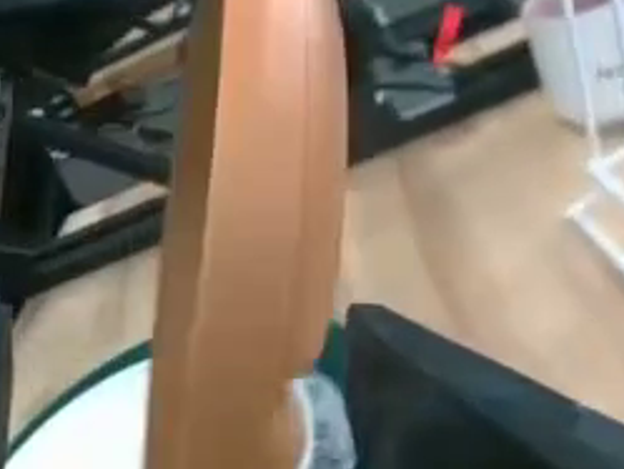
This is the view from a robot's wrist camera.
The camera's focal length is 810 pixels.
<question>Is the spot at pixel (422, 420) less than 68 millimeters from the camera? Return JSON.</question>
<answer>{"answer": false}</answer>
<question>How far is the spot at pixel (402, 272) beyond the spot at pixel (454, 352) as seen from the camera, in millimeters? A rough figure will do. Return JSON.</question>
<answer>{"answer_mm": 469}</answer>
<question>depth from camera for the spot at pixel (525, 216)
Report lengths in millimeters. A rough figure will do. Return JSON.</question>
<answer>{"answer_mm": 562}</answer>
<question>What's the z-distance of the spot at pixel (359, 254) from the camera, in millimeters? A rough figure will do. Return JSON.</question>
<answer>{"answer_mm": 606}</answer>
